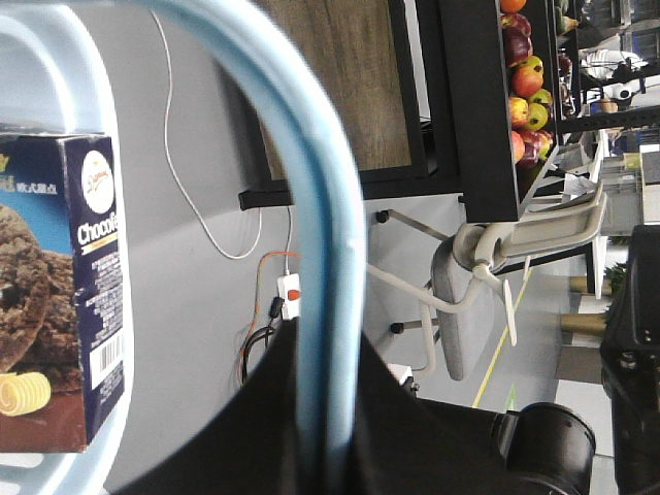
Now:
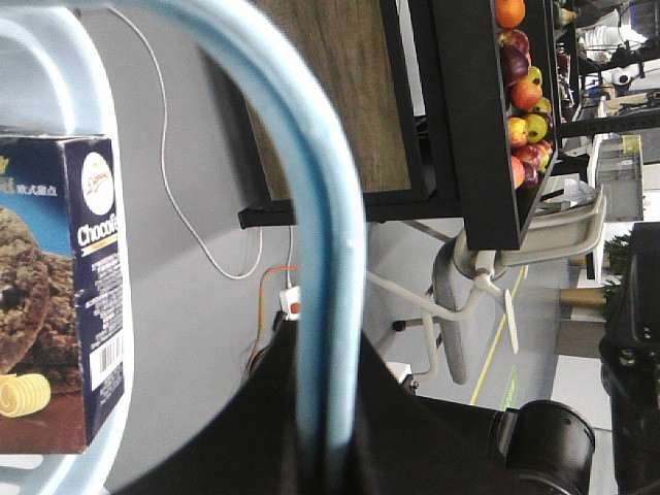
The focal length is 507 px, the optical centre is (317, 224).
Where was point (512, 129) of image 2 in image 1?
[512, 108]
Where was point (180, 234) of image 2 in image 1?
[180, 207]
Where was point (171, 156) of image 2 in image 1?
[175, 129]
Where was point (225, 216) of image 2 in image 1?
[225, 195]
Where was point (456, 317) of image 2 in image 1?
[454, 309]
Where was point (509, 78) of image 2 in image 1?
[511, 59]
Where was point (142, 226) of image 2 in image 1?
[143, 194]
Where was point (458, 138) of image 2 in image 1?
[459, 108]
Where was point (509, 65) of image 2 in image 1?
[511, 45]
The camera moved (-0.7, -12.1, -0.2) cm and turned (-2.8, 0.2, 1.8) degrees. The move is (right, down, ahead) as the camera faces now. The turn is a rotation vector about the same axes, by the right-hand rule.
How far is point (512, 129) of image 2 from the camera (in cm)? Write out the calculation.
In image 1: (512, 108)
Lens distortion: small
Corrected for the turn = (512, 108) rotated by (2.8, -0.2, -1.8) degrees = (508, 76)
Parallax in y = 76 - 129 = -53 px
Pixels from centre = 76 - 224 = -148 px
Depth = (focal length · move down - pixels from centre · move ahead) / parallax = (507 · (-12.1) - (-148) · (-0.2)) / (-53) = (-6134.7 - 29.6) / (-53) = -6164.3 / (-53) = 116.3 cm
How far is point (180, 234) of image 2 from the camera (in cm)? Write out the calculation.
In image 1: (180, 207)
Lens distortion: small
Corrected for the turn = (180, 207) rotated by (2.8, -0.2, -1.8) degrees = (177, 186)
Parallax in y = 186 - 234 = -48 px
Pixels from centre = 186 - 224 = -38 px
Depth = (focal length · move down - pixels from centre · move ahead) / parallax = (507 · (-12.1) - (-38) · (-0.2)) / (-48) = (-6134.7 - 7.6) / (-48) = -6142.3 / (-48) = 128.0 cm
